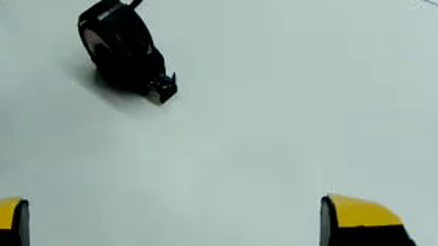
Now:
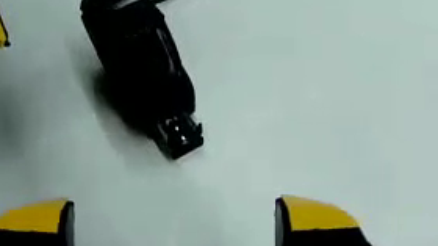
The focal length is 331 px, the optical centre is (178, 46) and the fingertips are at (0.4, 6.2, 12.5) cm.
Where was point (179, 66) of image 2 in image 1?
[153, 48]
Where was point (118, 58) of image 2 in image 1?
[108, 52]
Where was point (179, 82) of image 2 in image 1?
[154, 52]
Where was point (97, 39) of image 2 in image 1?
[90, 43]
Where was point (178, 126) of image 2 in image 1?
[159, 82]
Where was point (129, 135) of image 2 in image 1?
[124, 98]
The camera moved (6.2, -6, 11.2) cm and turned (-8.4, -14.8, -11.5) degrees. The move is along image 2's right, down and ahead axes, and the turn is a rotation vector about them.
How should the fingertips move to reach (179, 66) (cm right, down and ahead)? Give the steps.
Match in image 1: (153, 48)
Lens distortion: small
Without the rotation = (153, 48) rotated by (8.4, 14.8, 11.5) degrees = (244, 2)
Disparity in x = 244 - 179 = 65 px
Pixels from centre = 244 - 178 = 66 px
Depth = (focal length · move right - pixels from centre · move ahead) / disparity = (331 · 6.2 - 66 · 11.2) / 65 = (2052.2 - 739.2) / 65 = 1313 / 65 = 20.2 cm
Right of the camera = (x - centre x) · depth / focal length = (179 - 178) · 20.2 / 331 = 0.1 cm
Down from the camera = (y - centre y) · depth / focal length = (66 - 46) · 20.2 / 331 = 1.2 cm
Offset = (right, down, depth) - fingertips = (0.1, 1.2, 20.2) - (0.4, 6.2, 12.5) = (-0.3, -5.0, 7.7) cm
Between the fingers? no
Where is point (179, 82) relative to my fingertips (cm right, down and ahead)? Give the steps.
Match in image 1: (154, 52)
Lens distortion: small
Without the rotation = (154, 52) rotated by (8.4, 14.8, 11.5) degrees = (244, 7)
Disparity in y = 7 - 82 = -75 px
Pixels from centre = 7 - 46 = -39 px
Depth = (focal length · move down - pixels from centre · move ahead) / disparity = (331 · (-6) - (-39) · 11.2) / (-75) = (-1986 - (-436.8)) / (-75) = -1549.2 / (-75) = 20.7 cm
Right of the camera = (x - centre x) · depth / focal length = (179 - 178) · 20.7 / 331 = 0.1 cm
Down from the camera = (y - centre y) · depth / focal length = (82 - 46) · 20.7 / 331 = 2.3 cm
Offset = (right, down, depth) - fingertips = (0.1, 2.3, 20.7) - (0.4, 6.2, 12.5) = (-0.3, -3.9, 8.2) cm
Between the fingers? no
